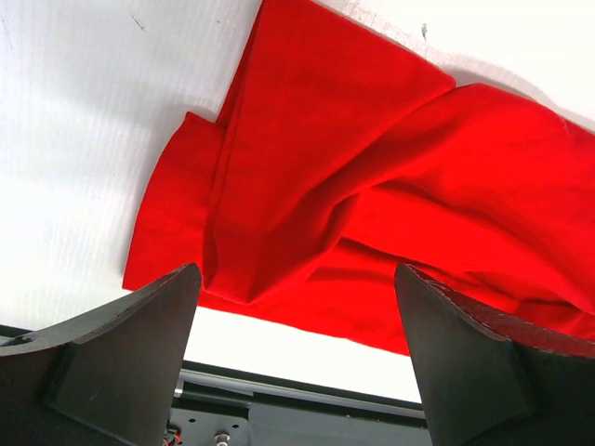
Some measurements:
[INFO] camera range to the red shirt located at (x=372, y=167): 7.5in.
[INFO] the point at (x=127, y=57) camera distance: 6.5in.
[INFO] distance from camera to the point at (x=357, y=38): 6.6in.
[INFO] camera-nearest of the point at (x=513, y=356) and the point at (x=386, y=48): The point at (x=513, y=356).
